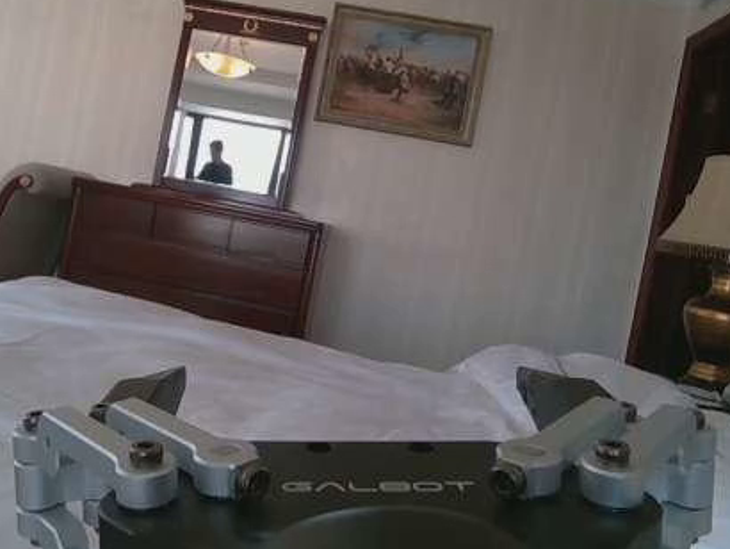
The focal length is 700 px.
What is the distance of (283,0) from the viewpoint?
3486 millimetres

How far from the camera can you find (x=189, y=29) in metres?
3.437

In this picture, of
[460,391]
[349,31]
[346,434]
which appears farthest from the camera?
[349,31]

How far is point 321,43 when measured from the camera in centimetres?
348.6

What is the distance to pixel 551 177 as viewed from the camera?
11.553ft

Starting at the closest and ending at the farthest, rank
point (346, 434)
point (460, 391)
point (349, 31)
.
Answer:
1. point (346, 434)
2. point (460, 391)
3. point (349, 31)

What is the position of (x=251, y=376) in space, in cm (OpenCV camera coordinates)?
(-17.9, 16.0, 110.6)

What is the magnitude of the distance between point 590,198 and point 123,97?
244.3 cm

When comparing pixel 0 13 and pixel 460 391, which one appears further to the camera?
pixel 0 13

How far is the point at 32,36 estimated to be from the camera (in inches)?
138.20

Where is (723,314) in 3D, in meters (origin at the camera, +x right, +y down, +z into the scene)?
(1.098, 0.119, 2.220)

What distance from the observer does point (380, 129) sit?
11.520 feet

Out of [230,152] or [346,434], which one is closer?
[346,434]

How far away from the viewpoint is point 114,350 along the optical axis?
1075 mm

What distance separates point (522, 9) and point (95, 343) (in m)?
3.042

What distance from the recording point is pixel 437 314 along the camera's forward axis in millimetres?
3567

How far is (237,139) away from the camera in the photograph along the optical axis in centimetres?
349.0

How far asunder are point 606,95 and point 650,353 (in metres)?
1.276

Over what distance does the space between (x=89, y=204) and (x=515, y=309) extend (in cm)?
210.7

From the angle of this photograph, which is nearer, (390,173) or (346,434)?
(346,434)

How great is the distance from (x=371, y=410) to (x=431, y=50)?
2.808 metres

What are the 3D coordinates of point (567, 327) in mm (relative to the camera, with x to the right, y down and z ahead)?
(998, 256, 3561)

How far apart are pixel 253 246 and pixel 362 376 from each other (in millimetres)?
1840
